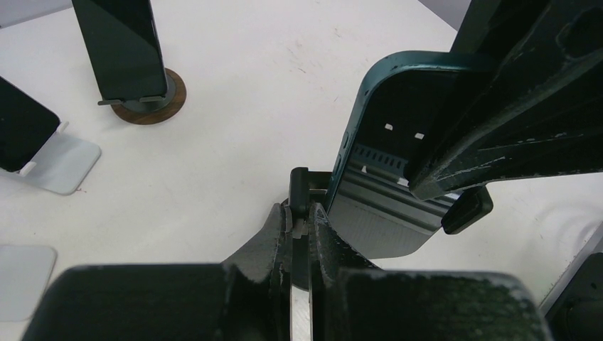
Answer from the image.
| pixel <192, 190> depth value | 13.9 inches. |
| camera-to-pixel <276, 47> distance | 18.4 inches. |
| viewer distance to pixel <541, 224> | 15.2 inches. |
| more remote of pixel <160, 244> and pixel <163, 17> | Pixel <163, 17>. |
